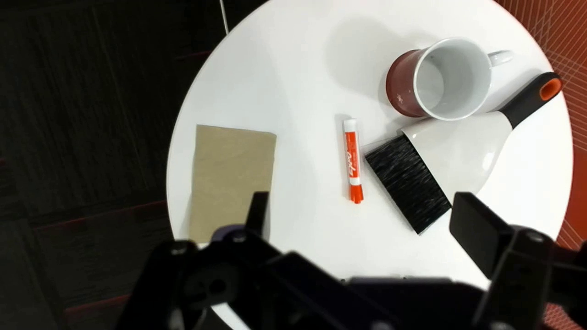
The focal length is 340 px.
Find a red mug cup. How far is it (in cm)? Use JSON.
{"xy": [439, 76], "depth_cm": 46.1}
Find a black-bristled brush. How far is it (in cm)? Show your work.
Pixel: (429, 165)
Edges: (390, 195), (559, 78)
Apparent size = sqrt((559 - 390)^2 + (195 - 78)^2) = 206 px
Actual size ≈ 28.3 cm
Depth = focal length * actual size / apparent size = 340 * 28.3 / 206 = 46.7 cm
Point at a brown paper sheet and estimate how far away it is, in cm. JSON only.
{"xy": [235, 151], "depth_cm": 45.7}
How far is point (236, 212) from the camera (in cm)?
47.2
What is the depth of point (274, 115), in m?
0.455
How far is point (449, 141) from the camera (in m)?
0.458
